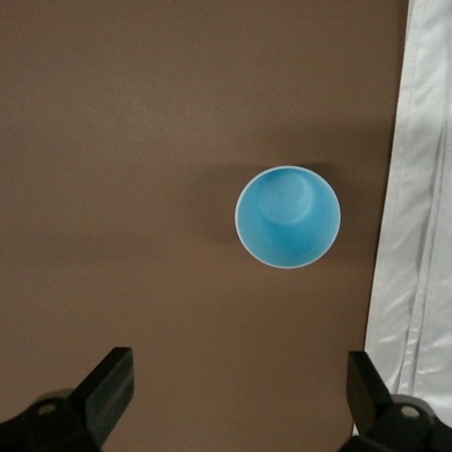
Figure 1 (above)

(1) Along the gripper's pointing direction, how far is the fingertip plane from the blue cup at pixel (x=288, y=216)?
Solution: Around 7.5 inches.
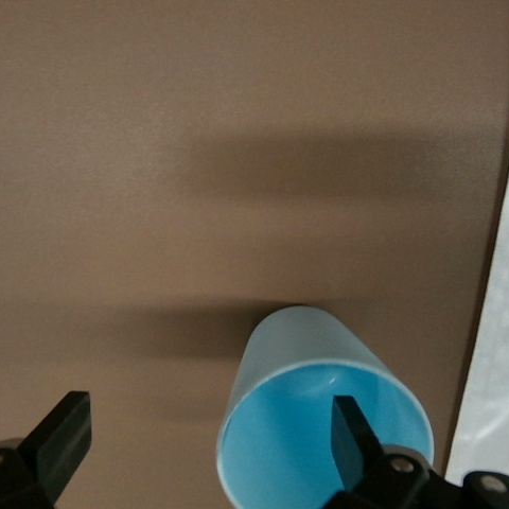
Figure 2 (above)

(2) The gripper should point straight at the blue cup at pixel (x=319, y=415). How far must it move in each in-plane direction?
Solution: Right 2.1 inches, down 1.0 inches.
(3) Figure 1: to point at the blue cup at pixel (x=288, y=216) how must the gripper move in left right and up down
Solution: Right 1.3 inches, up 2.3 inches.
